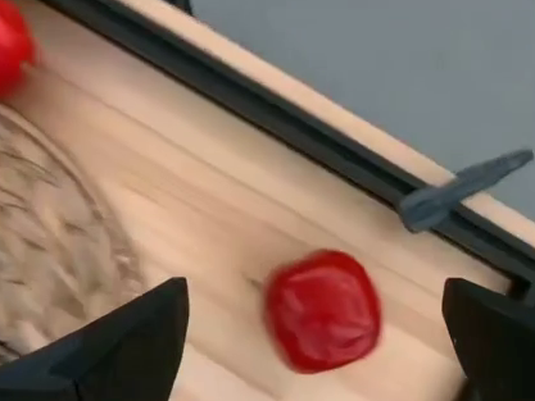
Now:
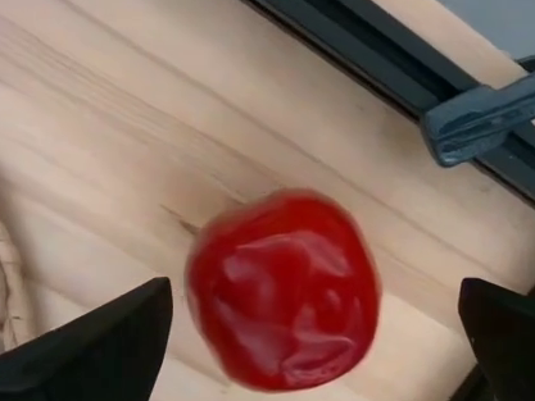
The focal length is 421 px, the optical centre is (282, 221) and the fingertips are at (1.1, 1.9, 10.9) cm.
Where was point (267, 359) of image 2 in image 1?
[313, 348]
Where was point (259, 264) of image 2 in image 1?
[306, 292]
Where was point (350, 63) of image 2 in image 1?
[351, 176]
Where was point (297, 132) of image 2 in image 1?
[320, 219]
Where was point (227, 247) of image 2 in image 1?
[286, 283]
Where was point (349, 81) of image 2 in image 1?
[351, 187]
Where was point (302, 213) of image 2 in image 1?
[331, 260]
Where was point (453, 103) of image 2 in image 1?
[412, 195]
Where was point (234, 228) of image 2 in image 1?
[292, 268]
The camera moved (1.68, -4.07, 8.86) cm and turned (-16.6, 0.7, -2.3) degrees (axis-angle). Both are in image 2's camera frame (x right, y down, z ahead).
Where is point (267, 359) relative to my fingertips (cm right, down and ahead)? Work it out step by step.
Match in image 1: (313, 348)
Lens distortion: small
With the camera's turn undone = (313, 348) rotated by (16.6, -0.7, 2.3) degrees = (304, 223)
Disparity in y = 223 - 359 = -136 px
Pixels from centre = 223 - 221 = 2 px
Depth = (focal length × move down - pixels from centre × move ahead) / disparity = (421 × (-4.07) - 2 × 8.86) / (-136) = (-1713.47 - 17.72) / (-136) = -1731.19 / (-136) = 12.7 cm
Right of the camera = (x - centre x) × depth / focal length = (267 - 282) × 12.7 / 421 = -0.5 cm
Down from the camera = (y - centre y) × depth / focal length = (359 - 221) × 12.7 / 421 = 4.2 cm
From the fingertips = (right, down, depth) - fingertips = (-0.5, 4.2, 12.7) - (1.1, 1.9, 10.9) = (-1.6, 2.3, 1.8) cm
Between the fingers? no
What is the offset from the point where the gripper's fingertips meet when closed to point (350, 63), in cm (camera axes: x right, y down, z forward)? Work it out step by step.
Match in image 1: (351, 176)
Lens distortion: small, but the point shifts too little to triangulate reliably
Depth by eye ≈ 14.3 cm
Right of the camera = (x - centre x) × depth / focal length = (350 - 282) × 14.3 / 421 = 2.3 cm
Down from the camera = (y - centre y) × depth / focal length = (63 - 221) × 14.3 / 421 = -5.4 cm
From the fingertips = (right, down, depth) - fingertips = (2.3, -5.4, 14.3) - (1.1, 1.9, 10.9) = (1.2, -7.3, 3.4) cm
Between the fingers? no
